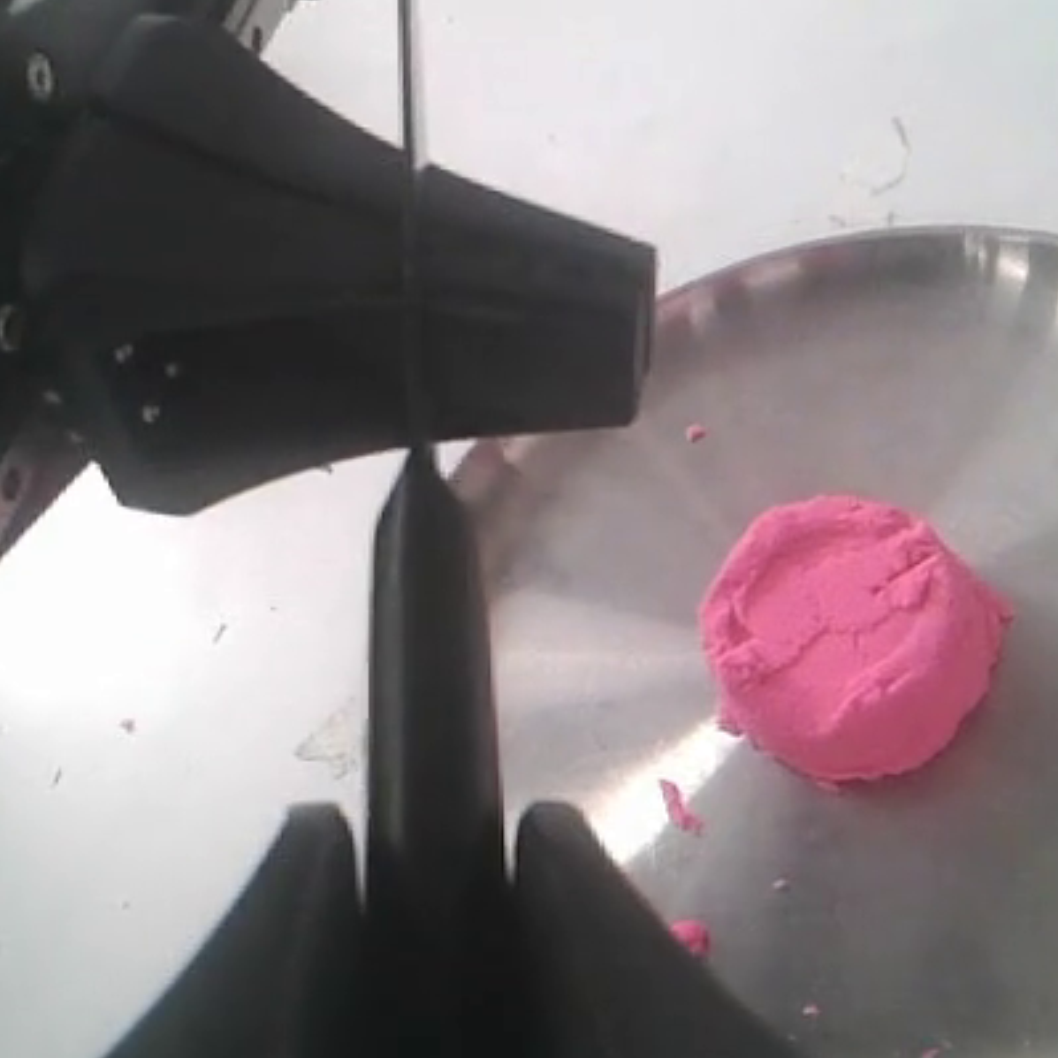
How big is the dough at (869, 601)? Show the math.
True size: about 6.8 cm
Opposite edges: (779, 756), (918, 518)
Size in the image = sqrt((918 - 779)^2 + (756 - 518)^2) = 276 px
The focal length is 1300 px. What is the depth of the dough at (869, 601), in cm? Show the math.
Distance = focal length * true size / size in the image = 1300 * 6.8 / 276 = 32.0 cm
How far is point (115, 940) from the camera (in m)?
0.411
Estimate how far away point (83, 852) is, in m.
0.437
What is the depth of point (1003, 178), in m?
0.417
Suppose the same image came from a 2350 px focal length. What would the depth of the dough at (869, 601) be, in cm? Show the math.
Distance = focal length * true size / size in the image = 2350 * 6.8 / 276 = 57.9 cm
